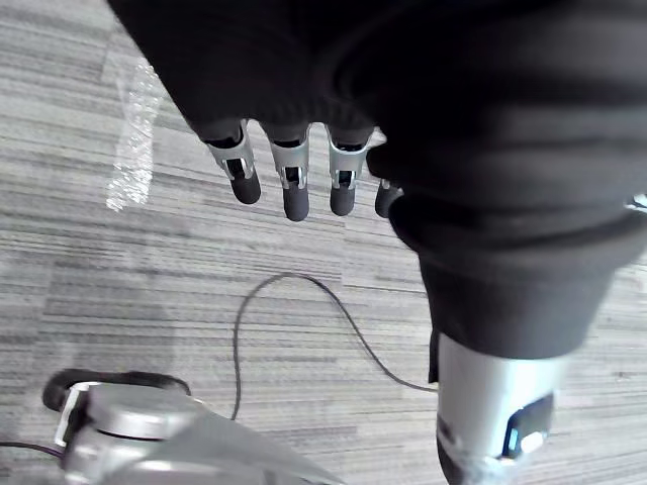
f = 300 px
How far does the black ribbed cover located at (505,152) lie from the point of view of this shot?
[1] 2 inches
[2] 4 inches
[3] 19 inches
[4] 9 inches
[1]
How far does point (34,416) lie from the point of view of this shot?
[1] 26 inches
[2] 11 inches
[3] 17 inches
[3]
How far does point (154,441) lie from the point of view of this shot?
[1] 18 inches
[2] 37 inches
[3] 4 inches
[4] 9 inches
[4]
How far does point (72,73) lie from the point of view of this shot?
[1] 19 inches
[2] 11 inches
[1]
How far does point (284,457) lie from the point of view of this shot?
[1] 5 inches
[2] 10 inches
[2]
